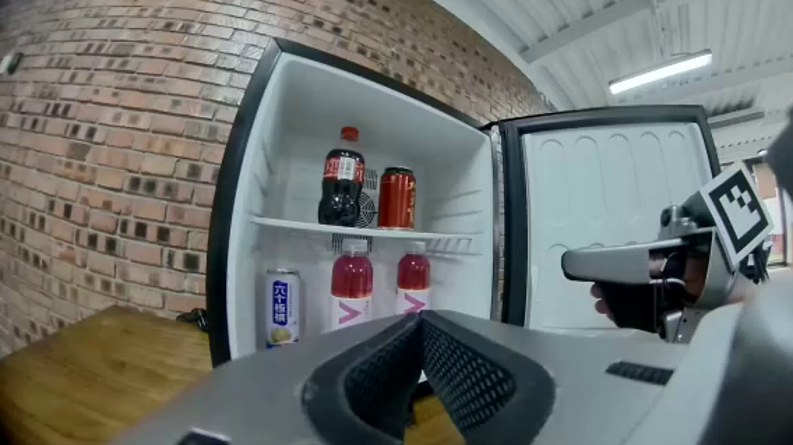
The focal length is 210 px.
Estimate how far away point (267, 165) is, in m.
0.27
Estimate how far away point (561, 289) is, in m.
0.28
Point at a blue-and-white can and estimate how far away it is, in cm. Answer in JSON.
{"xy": [281, 282], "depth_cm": 24.9}
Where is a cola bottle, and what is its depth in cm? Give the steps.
Position in the image: (344, 168)
Opposite edges: (324, 173), (364, 178)
Size in pixels = √((364 - 324)² + (178 - 173)²) = 40 px
Real size ≈ 5.9 cm
Depth = focal length · real size / size in pixels = 210 · 5.9 / 40 = 31.0 cm
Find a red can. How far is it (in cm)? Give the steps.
Position in the image: (399, 183)
Opposite edges: (380, 197), (415, 197)
Size in pixels = 415 - 380 = 35 px
Real size ≈ 6.0 cm
Depth = focal length · real size / size in pixels = 210 · 6.0 / 35 = 36.0 cm
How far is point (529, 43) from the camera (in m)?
1.62
